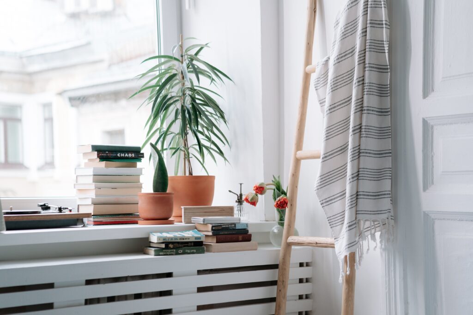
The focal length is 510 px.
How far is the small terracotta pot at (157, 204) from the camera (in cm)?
202.7
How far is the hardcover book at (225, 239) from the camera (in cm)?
192.1
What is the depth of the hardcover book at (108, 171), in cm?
216.4
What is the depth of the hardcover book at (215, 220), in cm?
191.6
